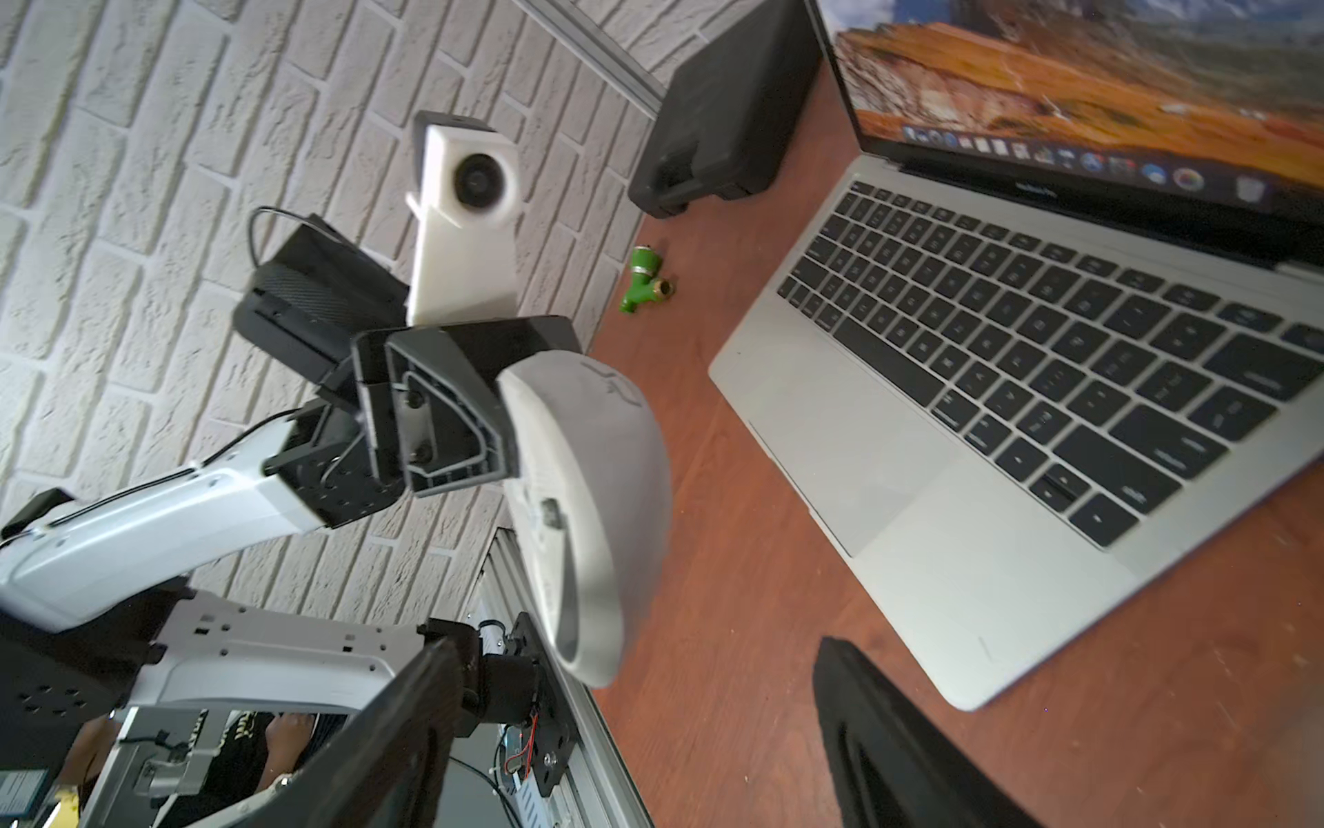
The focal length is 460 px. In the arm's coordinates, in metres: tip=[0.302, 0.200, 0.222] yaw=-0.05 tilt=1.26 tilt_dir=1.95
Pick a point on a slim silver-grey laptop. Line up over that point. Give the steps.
Slim silver-grey laptop: pixel (1018, 366)
Where the gripper would land: (1024, 711)
Error right in the picture ≈ 0.054 m
Error up in the picture ≈ 0.138 m
Picture right, in the arm's axes = (cos(yaw), sin(yaw)) = (cos(-0.05), sin(-0.05)) = (0.999, -0.050)
Picture up, in the arm's axes = (-sin(yaw), cos(yaw)) = (0.050, 0.999)
Move = error right × picture right + error up × picture up = 0.054 × (0.999, -0.050) + 0.138 × (0.050, 0.999) = (0.061, 0.135) m
Goal = tip + move = (0.302, 0.200) + (0.061, 0.135) = (0.363, 0.335) m
Distance to move = √(0.061² + 0.135²) = 0.148 m
Already lined up (within 0.02 m)? 0.148 ≥ 0.02, so no
